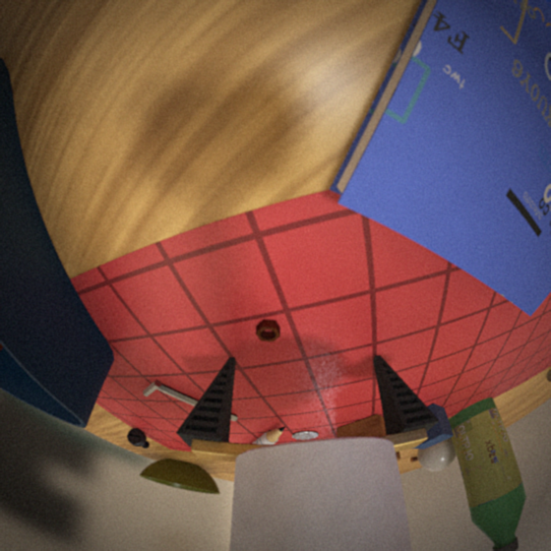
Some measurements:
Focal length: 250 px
The ball @ 437,456 appears at a camera distance of 206 mm.
The block @ 438,429 appears at a camera distance of 157 mm.
The coin @ 305,434 appears at a camera distance of 200 mm.
The nut @ 266,334 appears at a camera distance of 113 mm.
The bottle @ 475,459 appears at a camera distance of 155 mm.
The marker @ 270,437 appears at a camera distance of 186 mm.
In camera coordinates, the hex key @ 175,394 has a depth of 152 mm.
Measured in 3D, the distance from the hex key @ 175,394 to the coin @ 305,434 is 125 mm.
